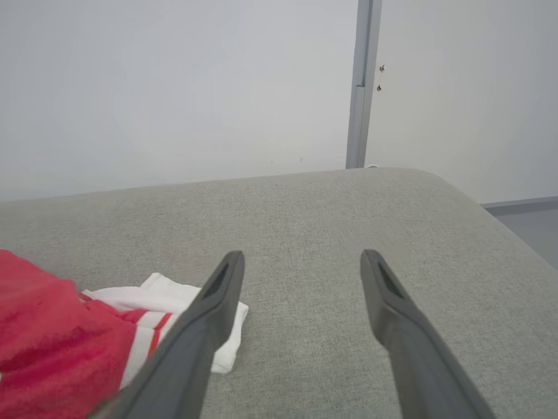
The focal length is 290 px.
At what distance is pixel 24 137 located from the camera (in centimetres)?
52.6

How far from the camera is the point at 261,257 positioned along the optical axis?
287mm

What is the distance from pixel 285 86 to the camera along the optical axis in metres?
0.546

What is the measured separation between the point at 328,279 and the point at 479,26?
66.5 centimetres

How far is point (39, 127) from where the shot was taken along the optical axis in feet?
1.712

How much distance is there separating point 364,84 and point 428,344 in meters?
0.620

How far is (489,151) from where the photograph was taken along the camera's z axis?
0.743 m

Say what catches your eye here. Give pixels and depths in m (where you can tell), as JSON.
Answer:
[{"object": "garment", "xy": [12, 308]}, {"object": "grey vertical post", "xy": [363, 87], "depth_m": 0.595}, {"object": "pale wall", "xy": [99, 87], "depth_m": 0.503}]

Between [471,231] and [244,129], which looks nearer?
[471,231]

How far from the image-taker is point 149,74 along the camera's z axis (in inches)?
19.83

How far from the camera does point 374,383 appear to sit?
0.193m

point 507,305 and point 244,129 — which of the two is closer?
point 507,305

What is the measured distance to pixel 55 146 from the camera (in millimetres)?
543

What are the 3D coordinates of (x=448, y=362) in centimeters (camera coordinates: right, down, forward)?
(3.7, 3.4, 6.1)

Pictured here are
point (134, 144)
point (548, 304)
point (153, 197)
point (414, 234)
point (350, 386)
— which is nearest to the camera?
point (350, 386)

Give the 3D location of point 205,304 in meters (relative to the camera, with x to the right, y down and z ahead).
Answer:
(-0.021, 0.027, 0.083)

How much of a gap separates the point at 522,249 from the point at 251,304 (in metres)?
0.300

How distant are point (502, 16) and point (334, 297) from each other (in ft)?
2.357
